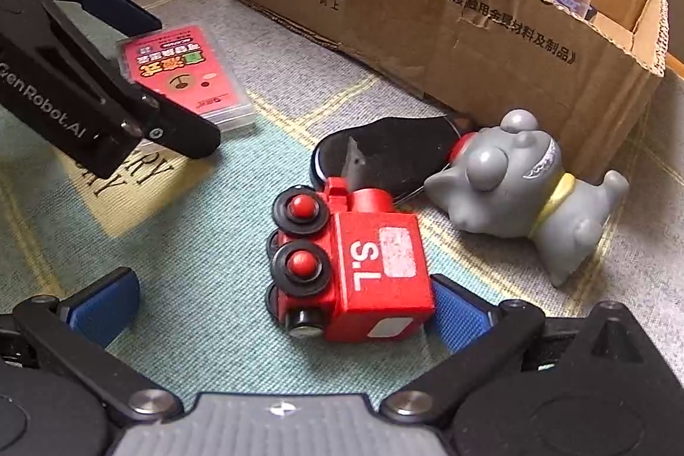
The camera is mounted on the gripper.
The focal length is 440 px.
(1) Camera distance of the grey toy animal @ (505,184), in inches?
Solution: 5.7 inches
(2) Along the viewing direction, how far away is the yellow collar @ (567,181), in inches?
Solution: 5.6 inches
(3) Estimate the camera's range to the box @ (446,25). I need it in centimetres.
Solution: 17.9 centimetres
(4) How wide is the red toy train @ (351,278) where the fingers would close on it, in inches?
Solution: 1.9 inches
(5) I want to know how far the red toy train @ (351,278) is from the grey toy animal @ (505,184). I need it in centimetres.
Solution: 6.9 centimetres
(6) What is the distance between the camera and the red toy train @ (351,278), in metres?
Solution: 0.124 metres
